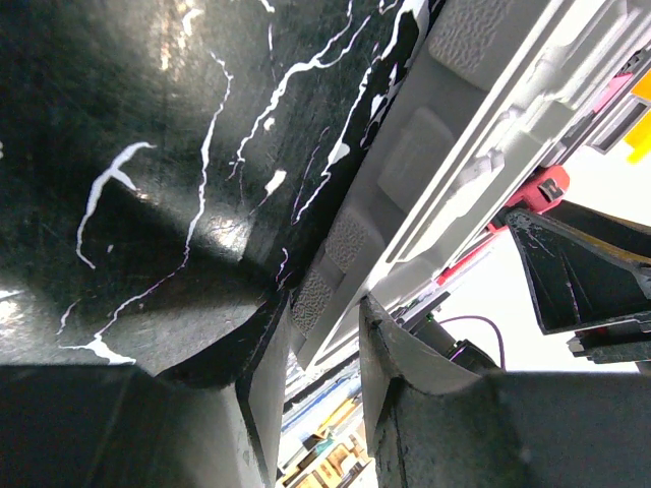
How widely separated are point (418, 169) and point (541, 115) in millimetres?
110

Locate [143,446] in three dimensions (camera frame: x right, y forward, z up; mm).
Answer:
(-17, 36, -18)

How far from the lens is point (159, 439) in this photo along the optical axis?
39 millimetres

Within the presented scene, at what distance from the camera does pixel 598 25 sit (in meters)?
0.132

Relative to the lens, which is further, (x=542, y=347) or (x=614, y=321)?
(x=542, y=347)

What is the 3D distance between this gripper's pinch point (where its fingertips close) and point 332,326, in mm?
22

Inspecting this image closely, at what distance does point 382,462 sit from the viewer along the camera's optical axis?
0.070m

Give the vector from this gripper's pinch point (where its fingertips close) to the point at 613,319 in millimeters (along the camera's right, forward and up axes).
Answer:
(156, 62, -20)

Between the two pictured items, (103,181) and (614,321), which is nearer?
(103,181)

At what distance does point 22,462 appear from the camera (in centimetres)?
2.9

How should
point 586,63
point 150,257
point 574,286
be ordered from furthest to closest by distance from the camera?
point 574,286, point 586,63, point 150,257

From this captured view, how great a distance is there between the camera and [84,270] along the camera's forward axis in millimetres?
73

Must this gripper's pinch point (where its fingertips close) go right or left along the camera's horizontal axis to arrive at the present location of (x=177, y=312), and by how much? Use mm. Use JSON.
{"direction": "left", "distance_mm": 38}

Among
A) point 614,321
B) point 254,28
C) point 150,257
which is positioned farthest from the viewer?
point 614,321

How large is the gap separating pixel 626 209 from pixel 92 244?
0.816 metres

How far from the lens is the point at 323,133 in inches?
3.73

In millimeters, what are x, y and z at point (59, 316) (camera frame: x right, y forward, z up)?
(-52, 76, -13)

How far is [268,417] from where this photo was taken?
0.277 ft

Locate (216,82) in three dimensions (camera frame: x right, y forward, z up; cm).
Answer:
(-1.8, 6.4, 2.7)

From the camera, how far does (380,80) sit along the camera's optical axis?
0.095 m

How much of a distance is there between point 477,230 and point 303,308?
0.126 m

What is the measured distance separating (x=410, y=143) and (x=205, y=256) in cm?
5.6

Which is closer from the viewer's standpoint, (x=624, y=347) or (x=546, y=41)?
(x=546, y=41)

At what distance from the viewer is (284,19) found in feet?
0.210

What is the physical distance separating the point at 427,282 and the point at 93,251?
0.590ft

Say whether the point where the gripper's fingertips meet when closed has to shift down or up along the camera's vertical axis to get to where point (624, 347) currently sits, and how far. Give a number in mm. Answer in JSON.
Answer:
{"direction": "down", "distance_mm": 36}

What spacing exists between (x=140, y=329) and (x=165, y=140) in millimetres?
57
